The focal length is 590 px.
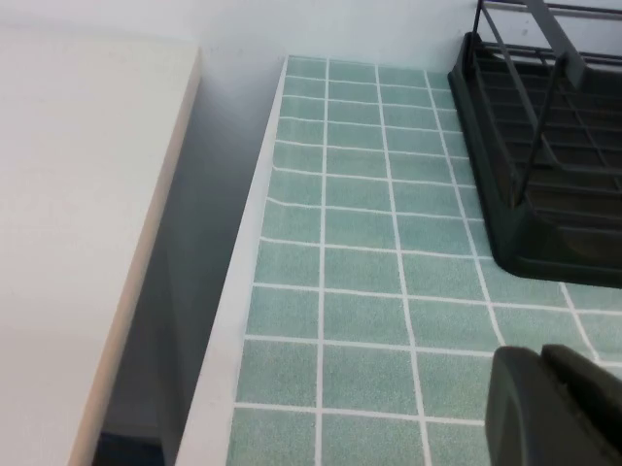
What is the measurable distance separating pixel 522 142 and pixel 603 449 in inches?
16.87

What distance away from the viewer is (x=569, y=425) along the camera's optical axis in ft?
0.28

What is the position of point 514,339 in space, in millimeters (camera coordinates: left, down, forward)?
(-117, 59, 346)

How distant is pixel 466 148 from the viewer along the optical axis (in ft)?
1.65

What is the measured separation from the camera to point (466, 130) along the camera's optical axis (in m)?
0.51

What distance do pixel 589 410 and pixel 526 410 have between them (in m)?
0.01

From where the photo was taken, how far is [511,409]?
0.330ft

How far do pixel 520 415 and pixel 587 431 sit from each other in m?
0.01

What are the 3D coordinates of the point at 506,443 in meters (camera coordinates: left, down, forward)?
(-0.034, 0.036, 0.104)

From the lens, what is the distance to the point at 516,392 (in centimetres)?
9.6

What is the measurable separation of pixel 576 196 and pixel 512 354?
0.35 metres

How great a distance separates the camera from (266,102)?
641 mm

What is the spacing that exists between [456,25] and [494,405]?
1.772 feet

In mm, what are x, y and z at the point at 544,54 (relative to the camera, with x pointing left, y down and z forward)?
(-233, -186, 601)

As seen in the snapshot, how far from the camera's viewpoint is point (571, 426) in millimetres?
84

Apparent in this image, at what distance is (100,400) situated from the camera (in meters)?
0.31

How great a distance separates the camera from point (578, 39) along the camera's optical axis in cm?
59.5

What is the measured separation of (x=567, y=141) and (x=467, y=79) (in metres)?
0.11
